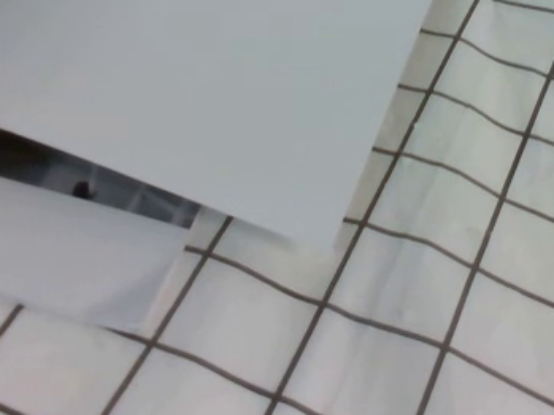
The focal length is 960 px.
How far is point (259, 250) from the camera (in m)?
0.358
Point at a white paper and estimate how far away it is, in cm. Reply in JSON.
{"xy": [57, 253], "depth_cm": 34.4}
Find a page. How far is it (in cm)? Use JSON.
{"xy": [192, 19], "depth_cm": 40.5}
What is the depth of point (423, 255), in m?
0.369
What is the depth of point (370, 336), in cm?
34.4
